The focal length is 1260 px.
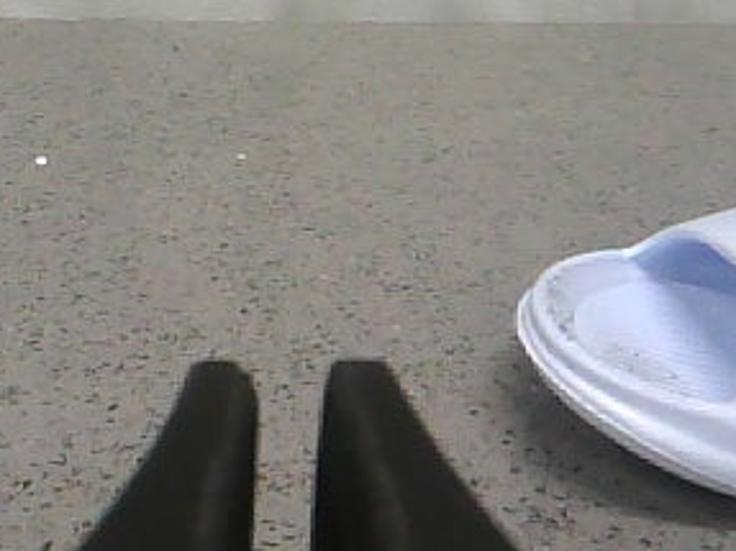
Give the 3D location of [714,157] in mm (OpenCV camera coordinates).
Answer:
(129, -45, 480)

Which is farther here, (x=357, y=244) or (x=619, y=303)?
(x=357, y=244)

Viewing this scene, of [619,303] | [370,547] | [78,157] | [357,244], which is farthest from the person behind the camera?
[78,157]

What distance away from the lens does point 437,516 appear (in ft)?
0.293

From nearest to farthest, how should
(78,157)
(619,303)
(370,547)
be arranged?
1. (370,547)
2. (619,303)
3. (78,157)

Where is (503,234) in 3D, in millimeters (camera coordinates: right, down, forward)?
(44, -13, 411)

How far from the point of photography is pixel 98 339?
0.342 metres

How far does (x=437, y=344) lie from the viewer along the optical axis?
1.143ft

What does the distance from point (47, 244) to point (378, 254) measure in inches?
4.06

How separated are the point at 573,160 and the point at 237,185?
0.127 m

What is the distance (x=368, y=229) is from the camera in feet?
1.346

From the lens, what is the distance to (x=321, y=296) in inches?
14.52

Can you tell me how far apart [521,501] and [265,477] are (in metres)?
0.057

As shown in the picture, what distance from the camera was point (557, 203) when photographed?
0.435m

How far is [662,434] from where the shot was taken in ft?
0.901

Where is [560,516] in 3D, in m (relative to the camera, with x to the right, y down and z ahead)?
(0.041, 0.051, 0.286)

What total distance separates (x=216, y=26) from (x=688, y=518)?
39.5 centimetres

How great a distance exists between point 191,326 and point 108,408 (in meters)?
0.044

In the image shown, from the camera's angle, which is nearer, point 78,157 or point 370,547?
point 370,547

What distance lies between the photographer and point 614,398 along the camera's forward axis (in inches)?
10.96

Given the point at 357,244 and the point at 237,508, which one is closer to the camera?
the point at 237,508

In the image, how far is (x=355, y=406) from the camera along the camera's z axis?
10.4 cm

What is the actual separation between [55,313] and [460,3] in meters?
0.353
